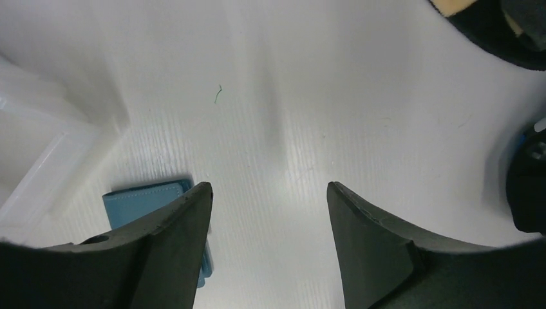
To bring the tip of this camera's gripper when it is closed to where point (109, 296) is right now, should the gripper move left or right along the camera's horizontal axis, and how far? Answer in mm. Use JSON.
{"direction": "left", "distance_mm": 34}

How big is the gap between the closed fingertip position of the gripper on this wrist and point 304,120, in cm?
12.5

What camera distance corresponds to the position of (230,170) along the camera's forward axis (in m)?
0.264

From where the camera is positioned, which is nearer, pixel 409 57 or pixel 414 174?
pixel 409 57

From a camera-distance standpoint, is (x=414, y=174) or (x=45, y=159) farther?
(x=414, y=174)

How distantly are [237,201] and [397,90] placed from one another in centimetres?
18.5

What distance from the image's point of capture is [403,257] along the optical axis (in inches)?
2.52

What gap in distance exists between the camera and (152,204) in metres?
0.256

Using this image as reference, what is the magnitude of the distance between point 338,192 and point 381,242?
5.2 cm

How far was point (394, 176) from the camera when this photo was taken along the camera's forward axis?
0.908 feet

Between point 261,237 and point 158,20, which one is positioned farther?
point 261,237

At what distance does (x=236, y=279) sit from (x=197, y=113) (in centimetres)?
17.1

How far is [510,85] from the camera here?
26.7 cm

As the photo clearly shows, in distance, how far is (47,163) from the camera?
8.67 inches

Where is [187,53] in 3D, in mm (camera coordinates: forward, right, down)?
(241, -73, -89)

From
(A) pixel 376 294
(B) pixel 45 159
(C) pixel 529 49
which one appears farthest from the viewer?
(C) pixel 529 49

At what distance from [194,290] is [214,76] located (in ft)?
0.604

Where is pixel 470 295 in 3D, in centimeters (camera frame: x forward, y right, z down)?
(4.7, 3.4, 2.4)

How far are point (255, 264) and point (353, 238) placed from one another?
0.668ft

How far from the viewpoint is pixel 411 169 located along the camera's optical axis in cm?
27.7

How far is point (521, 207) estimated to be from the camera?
0.915 ft

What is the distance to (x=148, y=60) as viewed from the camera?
9.45 inches

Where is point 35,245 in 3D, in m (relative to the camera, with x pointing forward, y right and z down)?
(0.263, -0.225, 0.086)

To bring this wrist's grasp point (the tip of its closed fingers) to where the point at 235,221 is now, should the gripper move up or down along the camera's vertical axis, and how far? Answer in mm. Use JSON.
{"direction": "down", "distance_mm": 48}

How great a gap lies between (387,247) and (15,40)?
1.026ft

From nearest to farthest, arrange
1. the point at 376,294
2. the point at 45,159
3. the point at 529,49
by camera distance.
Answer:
1. the point at 376,294
2. the point at 45,159
3. the point at 529,49

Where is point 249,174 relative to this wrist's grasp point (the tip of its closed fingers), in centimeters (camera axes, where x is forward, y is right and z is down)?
(11.6, -1.9, 0.1)
